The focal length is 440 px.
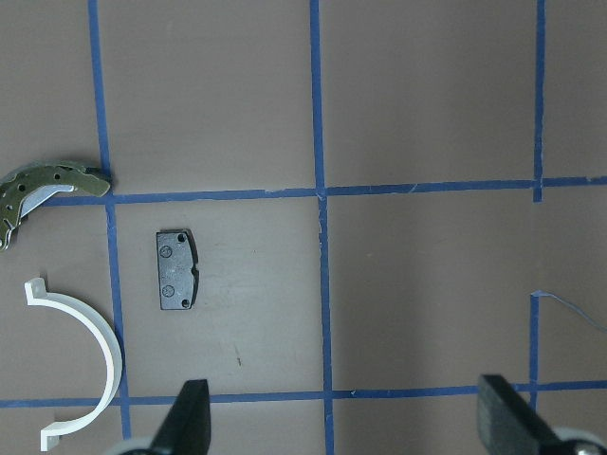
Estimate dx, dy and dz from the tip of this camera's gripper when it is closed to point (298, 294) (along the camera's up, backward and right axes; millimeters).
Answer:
(-18, -346, -21)

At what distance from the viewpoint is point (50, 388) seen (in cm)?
51.9

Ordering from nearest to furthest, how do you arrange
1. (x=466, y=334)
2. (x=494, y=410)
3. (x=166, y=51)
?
(x=494, y=410), (x=166, y=51), (x=466, y=334)

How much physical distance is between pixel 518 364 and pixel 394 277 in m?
0.18

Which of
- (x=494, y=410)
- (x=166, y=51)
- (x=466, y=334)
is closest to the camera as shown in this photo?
(x=494, y=410)

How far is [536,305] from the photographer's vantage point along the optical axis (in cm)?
50.6

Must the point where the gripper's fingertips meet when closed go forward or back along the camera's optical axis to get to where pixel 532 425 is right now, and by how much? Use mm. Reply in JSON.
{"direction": "back", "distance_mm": 47}

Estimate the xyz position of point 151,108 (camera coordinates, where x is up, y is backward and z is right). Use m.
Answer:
(0.133, -0.485, -0.171)

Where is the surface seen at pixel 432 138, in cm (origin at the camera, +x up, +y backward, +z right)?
(10.0, -48.7, 14.0)

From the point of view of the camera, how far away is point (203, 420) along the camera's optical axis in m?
0.14

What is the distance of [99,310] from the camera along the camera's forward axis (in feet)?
1.67

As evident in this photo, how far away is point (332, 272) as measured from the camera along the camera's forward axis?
19.82 inches

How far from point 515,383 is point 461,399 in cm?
6.6

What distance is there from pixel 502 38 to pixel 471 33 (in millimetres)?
33

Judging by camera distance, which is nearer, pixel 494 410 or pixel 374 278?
pixel 494 410

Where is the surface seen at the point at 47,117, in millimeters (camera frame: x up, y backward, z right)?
(125, -487, -286)

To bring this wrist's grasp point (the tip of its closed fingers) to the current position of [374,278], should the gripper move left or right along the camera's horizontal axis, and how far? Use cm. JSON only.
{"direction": "right", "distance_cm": 6.6}

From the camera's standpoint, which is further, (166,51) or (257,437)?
(257,437)

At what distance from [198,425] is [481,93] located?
1.526 ft

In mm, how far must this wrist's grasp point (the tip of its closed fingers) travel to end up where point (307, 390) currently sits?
381

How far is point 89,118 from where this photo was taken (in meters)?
0.49

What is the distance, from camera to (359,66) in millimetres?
479

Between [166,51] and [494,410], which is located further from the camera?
[166,51]

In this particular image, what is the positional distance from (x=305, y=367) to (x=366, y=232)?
0.17m

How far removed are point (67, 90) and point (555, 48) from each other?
53.5 centimetres

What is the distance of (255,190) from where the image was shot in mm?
494

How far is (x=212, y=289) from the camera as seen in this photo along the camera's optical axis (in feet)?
1.66
